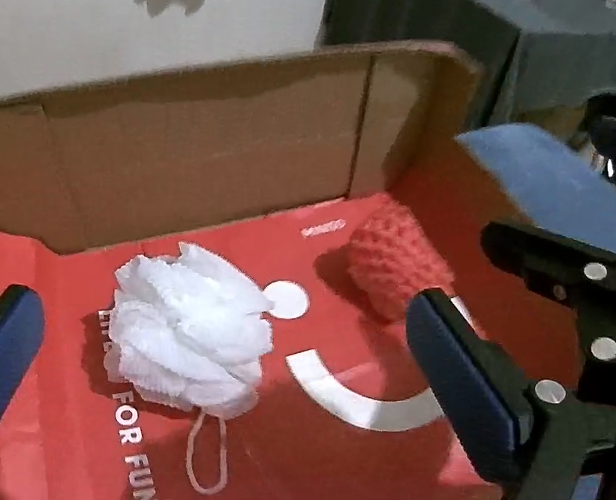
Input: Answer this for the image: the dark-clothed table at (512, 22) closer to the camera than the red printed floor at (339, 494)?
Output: no
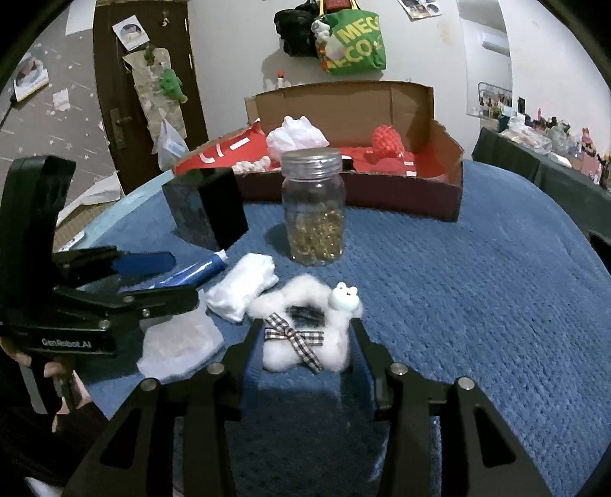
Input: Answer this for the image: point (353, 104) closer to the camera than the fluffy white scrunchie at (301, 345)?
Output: no
